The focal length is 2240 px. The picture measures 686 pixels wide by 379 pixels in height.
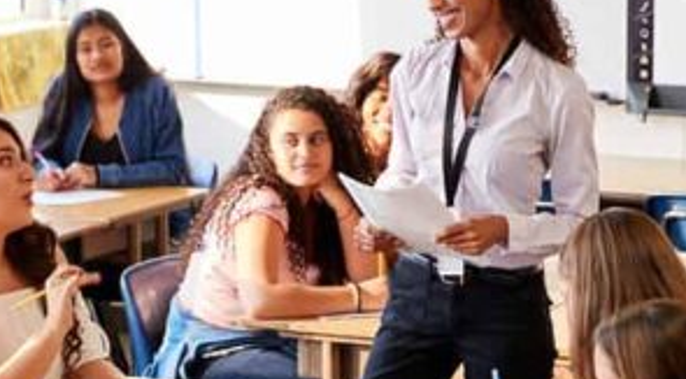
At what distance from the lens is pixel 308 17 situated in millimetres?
9100

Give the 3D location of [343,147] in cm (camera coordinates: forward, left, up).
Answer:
(611, 0, 11)

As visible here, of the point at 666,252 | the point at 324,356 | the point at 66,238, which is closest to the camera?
the point at 666,252

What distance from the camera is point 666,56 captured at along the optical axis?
27.8 feet

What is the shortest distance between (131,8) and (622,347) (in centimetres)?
632

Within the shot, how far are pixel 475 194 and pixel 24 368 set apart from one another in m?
1.07

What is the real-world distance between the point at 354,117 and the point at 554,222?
1540 mm

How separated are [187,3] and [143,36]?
264 millimetres

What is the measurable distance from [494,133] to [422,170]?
0.21 meters

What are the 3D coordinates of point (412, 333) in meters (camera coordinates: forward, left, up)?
(4.90, -0.15, -0.31)

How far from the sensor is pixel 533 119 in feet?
16.0

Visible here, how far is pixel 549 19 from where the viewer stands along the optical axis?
4938mm

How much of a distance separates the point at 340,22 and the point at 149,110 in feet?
4.24

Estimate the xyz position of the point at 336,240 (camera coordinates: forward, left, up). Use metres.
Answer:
(6.11, 0.02, -0.14)

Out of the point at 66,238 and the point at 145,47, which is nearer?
the point at 66,238

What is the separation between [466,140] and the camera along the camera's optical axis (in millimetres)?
4904

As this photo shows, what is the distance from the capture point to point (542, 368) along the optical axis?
4822mm

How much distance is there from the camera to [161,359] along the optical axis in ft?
19.4

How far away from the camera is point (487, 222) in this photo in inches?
185

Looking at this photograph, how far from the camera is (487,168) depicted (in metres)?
4.89

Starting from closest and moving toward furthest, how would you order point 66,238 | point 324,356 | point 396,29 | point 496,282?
1. point 496,282
2. point 324,356
3. point 66,238
4. point 396,29

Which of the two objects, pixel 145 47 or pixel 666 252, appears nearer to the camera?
pixel 666 252
